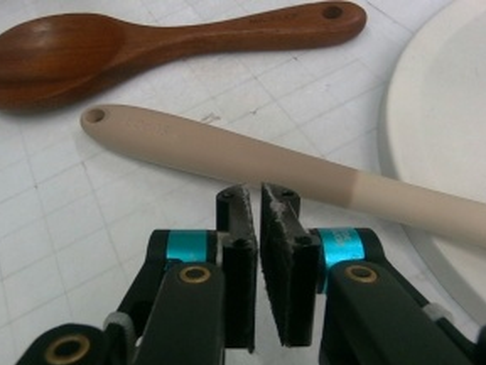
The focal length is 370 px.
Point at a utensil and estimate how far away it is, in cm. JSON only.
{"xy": [157, 137], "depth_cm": 15.6}
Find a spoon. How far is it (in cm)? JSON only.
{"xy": [64, 54], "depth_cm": 20.9}
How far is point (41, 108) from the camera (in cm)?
20.0
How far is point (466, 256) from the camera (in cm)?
11.7
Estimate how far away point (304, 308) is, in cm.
7.6
